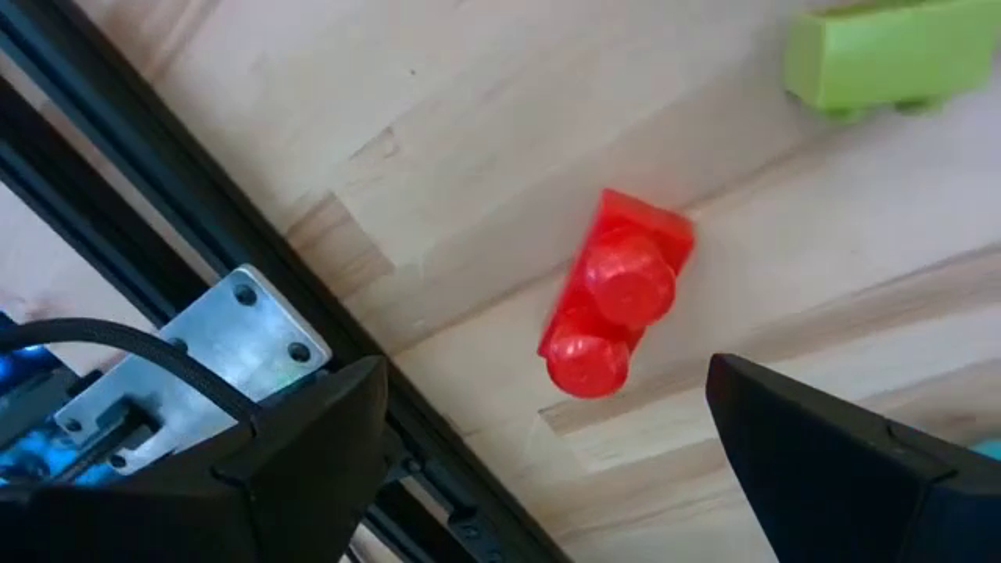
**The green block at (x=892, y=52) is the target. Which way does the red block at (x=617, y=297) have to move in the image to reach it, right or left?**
right

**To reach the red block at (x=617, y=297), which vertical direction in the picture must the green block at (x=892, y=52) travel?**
down

